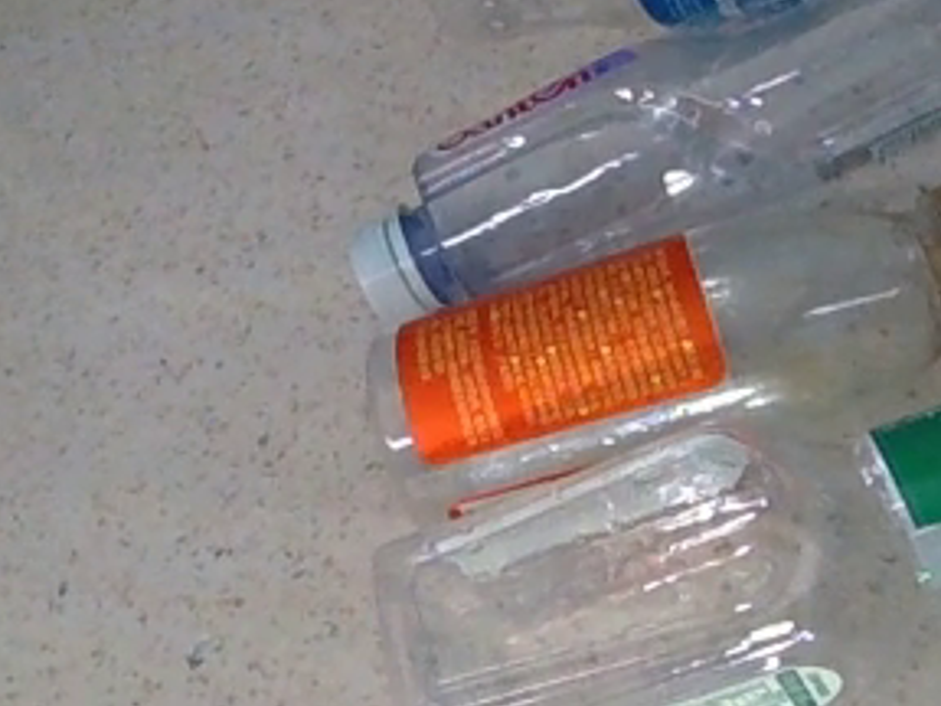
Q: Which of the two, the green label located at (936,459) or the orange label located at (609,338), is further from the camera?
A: The orange label, it's more distant.
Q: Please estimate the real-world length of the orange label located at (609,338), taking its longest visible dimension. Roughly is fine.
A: About 7 centimeters, I think.
